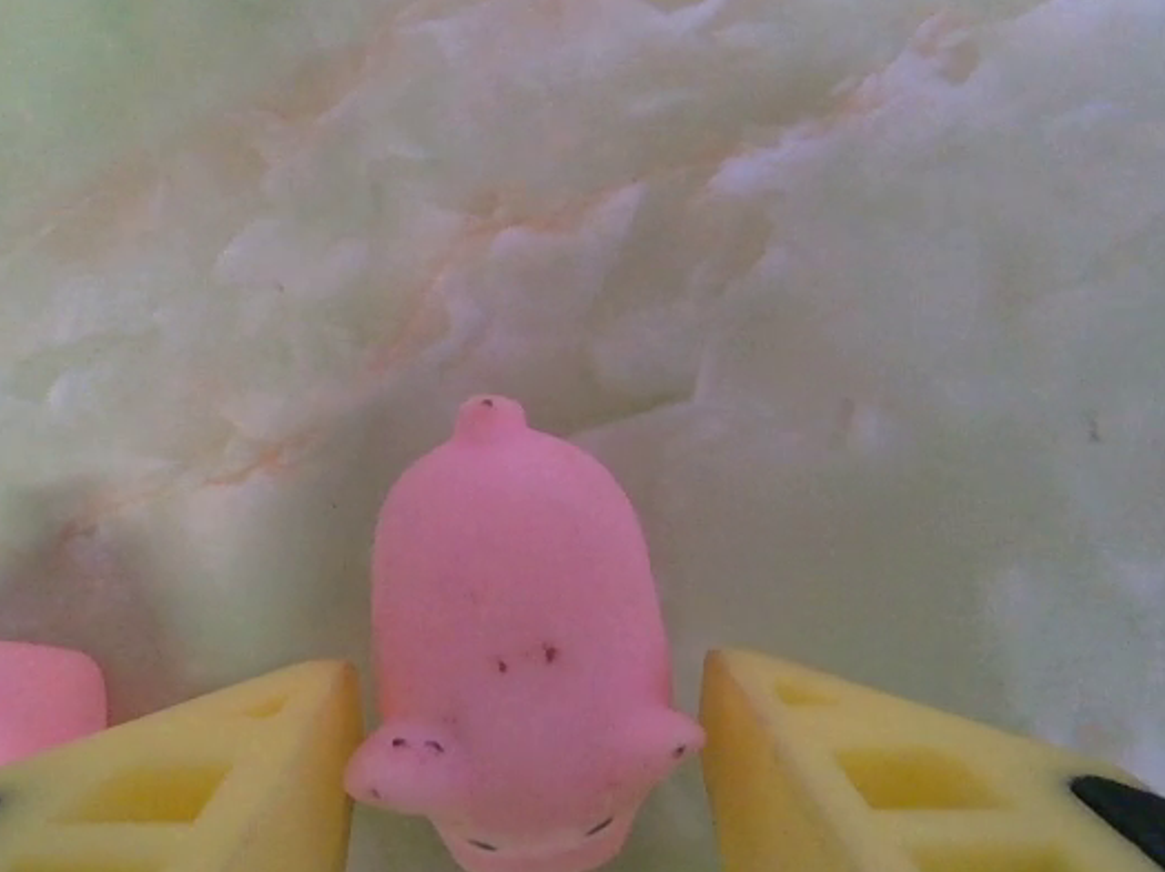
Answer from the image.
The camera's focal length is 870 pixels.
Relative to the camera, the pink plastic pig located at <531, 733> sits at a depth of 0.08 meters.
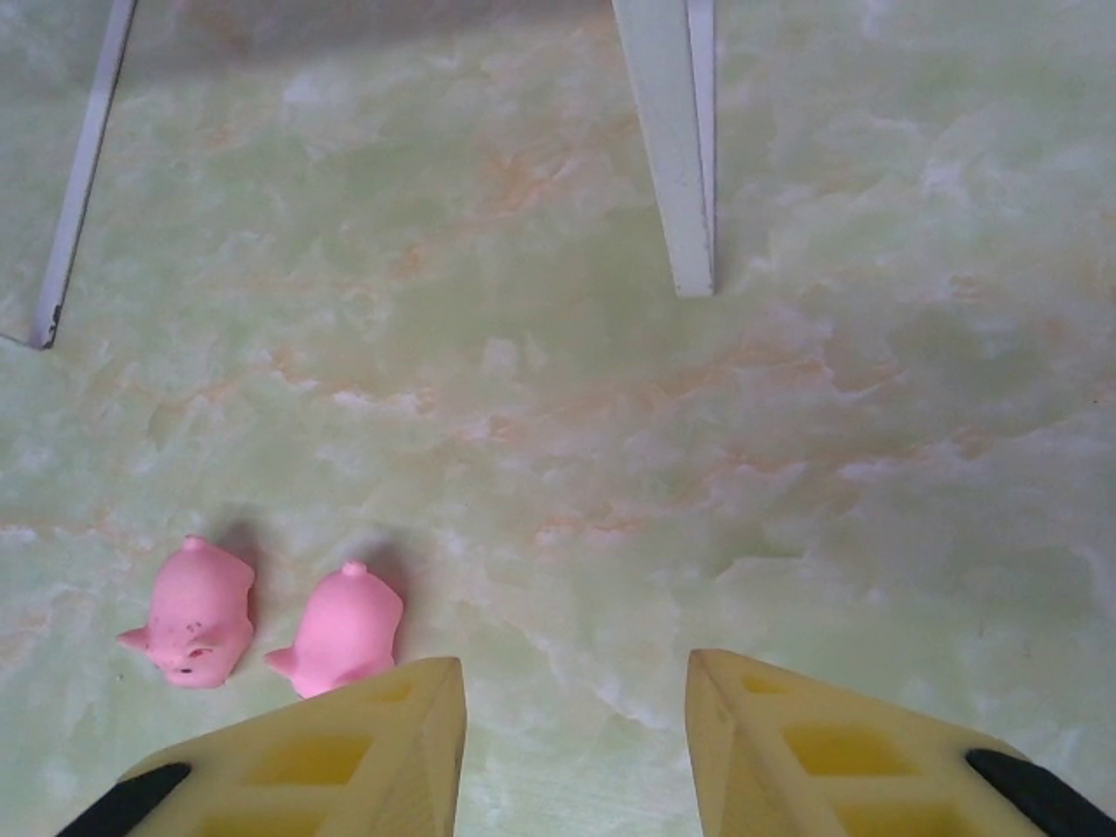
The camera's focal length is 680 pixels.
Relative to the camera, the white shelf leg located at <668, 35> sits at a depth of 0.12 meters.
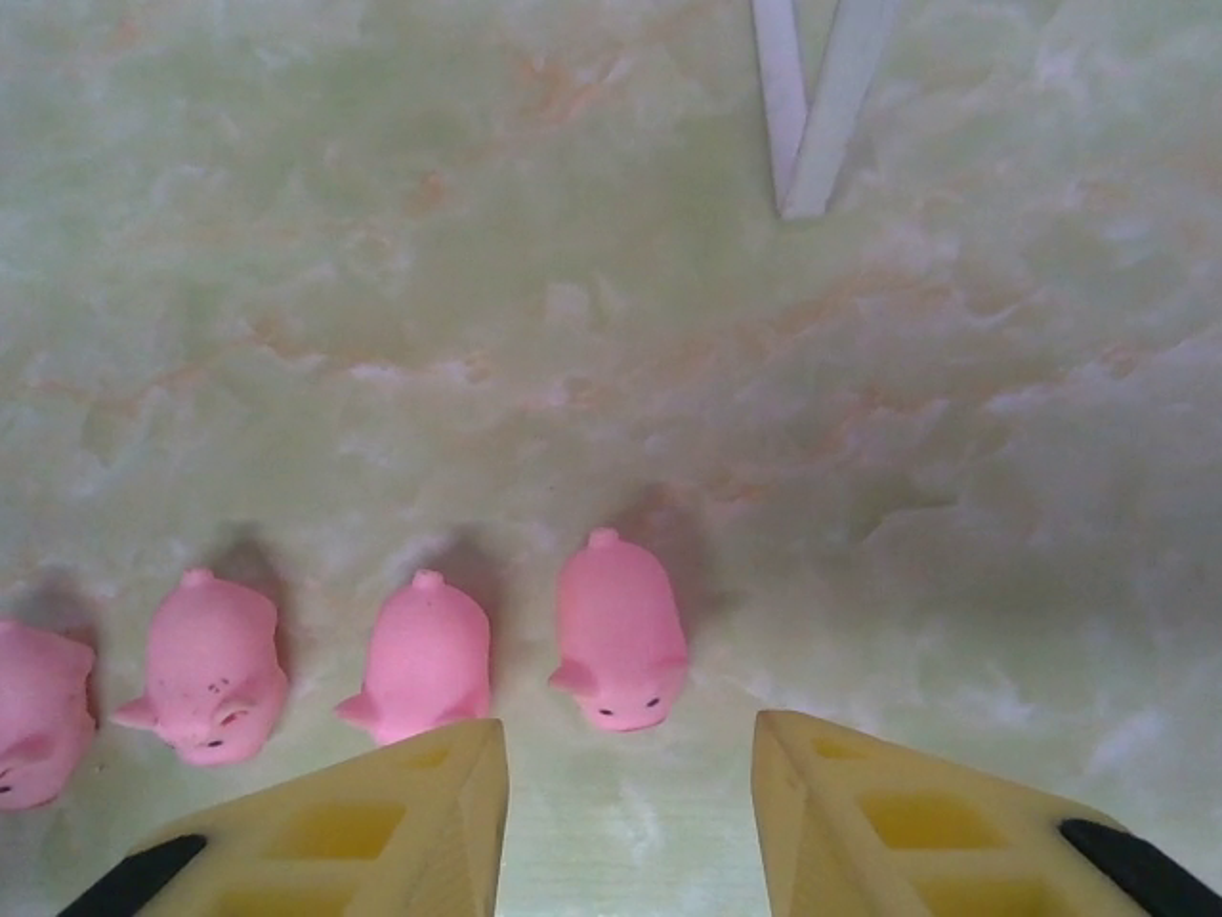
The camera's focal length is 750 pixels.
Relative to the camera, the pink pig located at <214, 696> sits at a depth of 0.18 meters.
